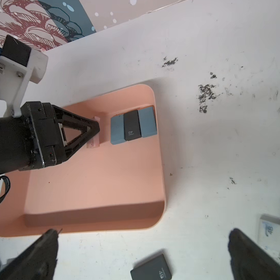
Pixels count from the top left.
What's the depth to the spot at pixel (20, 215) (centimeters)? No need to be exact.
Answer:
30
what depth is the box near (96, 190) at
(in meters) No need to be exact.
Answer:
0.27
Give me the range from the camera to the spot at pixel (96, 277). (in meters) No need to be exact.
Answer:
0.23
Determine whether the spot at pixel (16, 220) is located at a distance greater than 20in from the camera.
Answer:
no
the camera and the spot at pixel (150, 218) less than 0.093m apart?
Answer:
no
